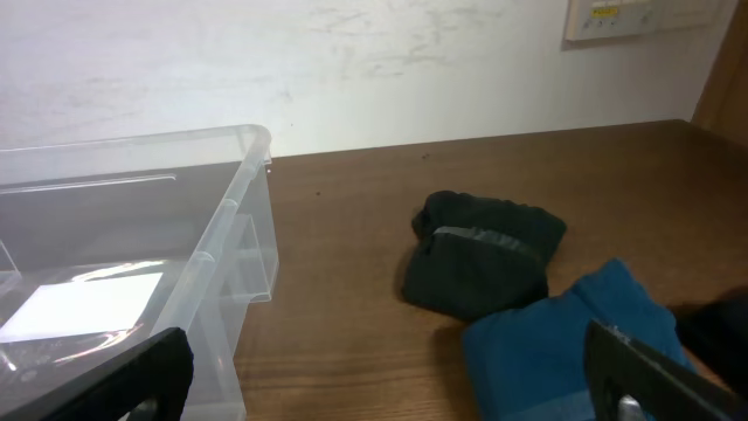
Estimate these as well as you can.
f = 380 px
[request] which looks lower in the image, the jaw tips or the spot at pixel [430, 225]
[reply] In the image, the jaw tips appear lower than the spot at pixel [430, 225].
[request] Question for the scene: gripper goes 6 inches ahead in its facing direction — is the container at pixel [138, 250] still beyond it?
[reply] yes
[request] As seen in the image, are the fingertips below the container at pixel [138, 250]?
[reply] Yes.
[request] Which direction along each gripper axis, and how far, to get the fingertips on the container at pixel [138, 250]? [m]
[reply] The TCP reaches the container at pixel [138, 250] after a tool-frame translation of 0.246 meters to the left, 0.133 meters down and 0.269 meters forward.
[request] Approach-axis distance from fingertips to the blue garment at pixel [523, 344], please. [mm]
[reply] Looks like 96 millimeters.
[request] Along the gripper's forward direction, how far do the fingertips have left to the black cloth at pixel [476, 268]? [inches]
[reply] Looks like 7.6 inches.
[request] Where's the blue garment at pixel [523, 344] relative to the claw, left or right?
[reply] It's right for the blue garment at pixel [523, 344].
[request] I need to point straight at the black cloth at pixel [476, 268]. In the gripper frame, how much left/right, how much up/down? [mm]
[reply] It's 85 millimeters to the right and 102 millimeters down in the gripper's frame.
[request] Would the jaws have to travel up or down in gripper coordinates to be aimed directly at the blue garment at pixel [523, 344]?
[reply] Move the gripper down.
